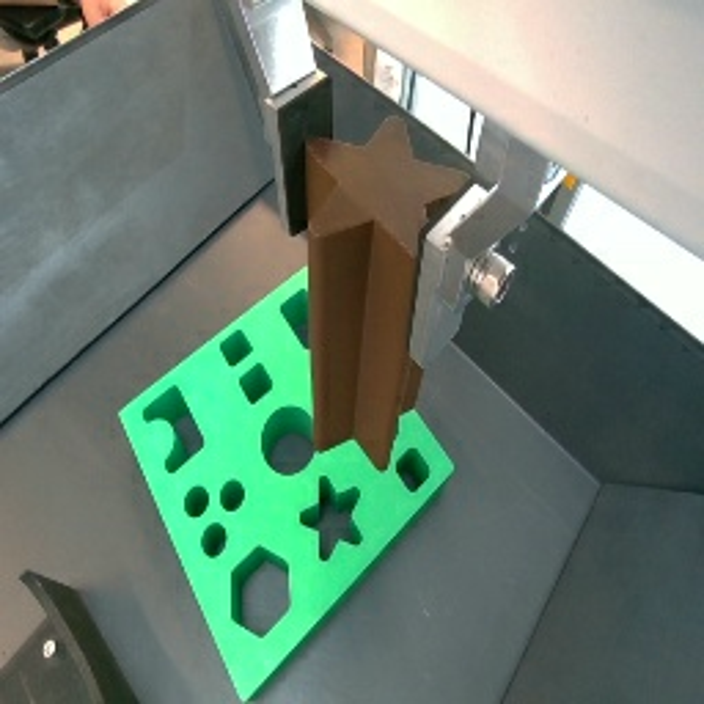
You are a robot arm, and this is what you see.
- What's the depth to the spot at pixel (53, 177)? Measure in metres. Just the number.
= 0.469
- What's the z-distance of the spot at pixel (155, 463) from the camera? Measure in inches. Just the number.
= 15.4
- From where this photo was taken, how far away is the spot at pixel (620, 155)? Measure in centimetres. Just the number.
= 6.1
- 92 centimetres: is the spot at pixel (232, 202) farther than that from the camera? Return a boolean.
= false
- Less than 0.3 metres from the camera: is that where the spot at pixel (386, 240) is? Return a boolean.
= true
